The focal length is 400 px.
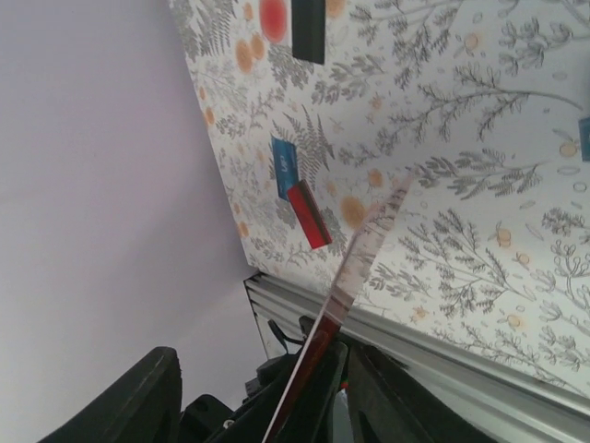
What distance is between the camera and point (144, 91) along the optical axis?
0.661 meters

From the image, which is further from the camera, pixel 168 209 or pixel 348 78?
pixel 168 209

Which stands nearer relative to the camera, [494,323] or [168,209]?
[494,323]

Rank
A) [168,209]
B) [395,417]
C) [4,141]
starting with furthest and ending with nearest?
[168,209]
[4,141]
[395,417]

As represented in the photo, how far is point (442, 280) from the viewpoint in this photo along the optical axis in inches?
14.07

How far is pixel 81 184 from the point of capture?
615mm

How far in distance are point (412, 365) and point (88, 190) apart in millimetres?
541

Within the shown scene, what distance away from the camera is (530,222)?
0.902 ft

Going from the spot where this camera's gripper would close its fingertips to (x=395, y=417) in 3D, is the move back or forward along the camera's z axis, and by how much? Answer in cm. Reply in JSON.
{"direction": "back", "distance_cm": 2.7}

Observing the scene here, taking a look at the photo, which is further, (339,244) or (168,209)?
(168,209)

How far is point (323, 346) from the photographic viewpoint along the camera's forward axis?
137 mm

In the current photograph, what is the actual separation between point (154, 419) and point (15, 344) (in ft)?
2.173

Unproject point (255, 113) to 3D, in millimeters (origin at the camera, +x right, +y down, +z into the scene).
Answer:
(-53, -145, 528)

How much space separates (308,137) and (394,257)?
162mm

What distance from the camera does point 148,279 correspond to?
68.3 cm

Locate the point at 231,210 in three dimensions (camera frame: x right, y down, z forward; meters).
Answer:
(-0.124, -0.020, 0.762)

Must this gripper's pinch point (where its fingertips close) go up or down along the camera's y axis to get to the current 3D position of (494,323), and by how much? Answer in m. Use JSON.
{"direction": "down", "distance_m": 0.046}

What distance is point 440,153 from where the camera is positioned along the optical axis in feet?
1.031

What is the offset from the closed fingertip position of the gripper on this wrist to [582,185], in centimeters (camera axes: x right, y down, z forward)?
(17.2, -5.5, 14.7)

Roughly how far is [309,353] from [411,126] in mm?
245

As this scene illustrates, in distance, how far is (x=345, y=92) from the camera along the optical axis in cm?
37.5

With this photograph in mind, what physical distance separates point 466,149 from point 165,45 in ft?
1.890

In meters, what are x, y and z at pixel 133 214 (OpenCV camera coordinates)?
(-0.280, -0.012, 0.662)

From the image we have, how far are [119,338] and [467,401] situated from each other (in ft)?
1.787

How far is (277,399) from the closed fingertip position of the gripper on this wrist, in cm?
5.2

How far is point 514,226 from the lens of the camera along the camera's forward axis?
0.935 feet

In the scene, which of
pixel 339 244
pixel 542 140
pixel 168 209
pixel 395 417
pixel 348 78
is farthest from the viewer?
pixel 168 209
